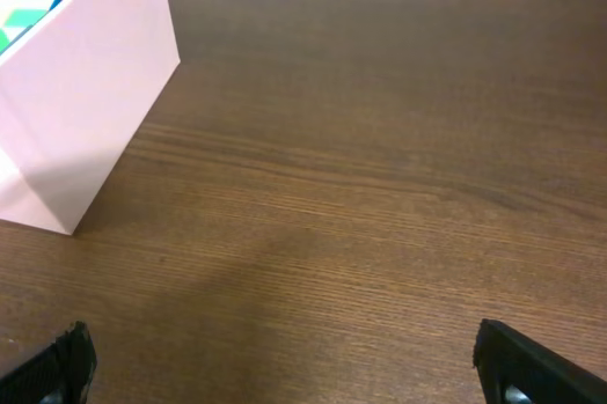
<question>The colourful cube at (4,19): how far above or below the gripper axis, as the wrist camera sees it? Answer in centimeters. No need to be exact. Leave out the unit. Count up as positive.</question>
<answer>8</answer>
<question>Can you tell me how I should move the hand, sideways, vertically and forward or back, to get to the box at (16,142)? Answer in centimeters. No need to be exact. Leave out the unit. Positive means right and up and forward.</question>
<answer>-12, 3, 10</answer>
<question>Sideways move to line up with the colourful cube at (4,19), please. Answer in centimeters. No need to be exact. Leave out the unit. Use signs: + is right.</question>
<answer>-20</answer>
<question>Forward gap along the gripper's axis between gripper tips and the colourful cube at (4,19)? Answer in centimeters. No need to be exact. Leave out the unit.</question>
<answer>23</answer>
